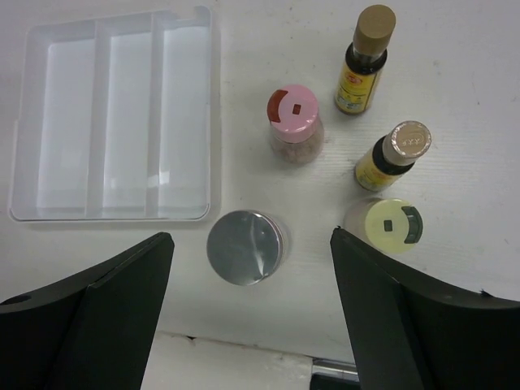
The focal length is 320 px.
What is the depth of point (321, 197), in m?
0.384
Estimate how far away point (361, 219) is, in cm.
28.8
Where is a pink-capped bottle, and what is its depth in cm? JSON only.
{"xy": [296, 127], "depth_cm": 28.7}
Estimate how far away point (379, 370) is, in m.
0.090
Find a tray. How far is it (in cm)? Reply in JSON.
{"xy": [118, 137], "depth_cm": 43.0}
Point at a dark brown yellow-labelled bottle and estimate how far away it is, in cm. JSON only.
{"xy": [367, 54], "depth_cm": 26.1}
